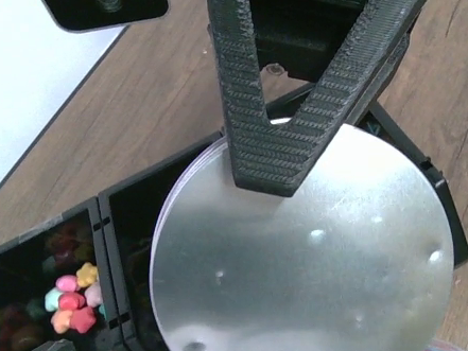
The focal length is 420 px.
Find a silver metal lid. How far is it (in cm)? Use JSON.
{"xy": [295, 302], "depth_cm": 10.9}
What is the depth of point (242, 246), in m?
0.10
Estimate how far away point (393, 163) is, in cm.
10.4
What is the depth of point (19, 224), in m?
0.48
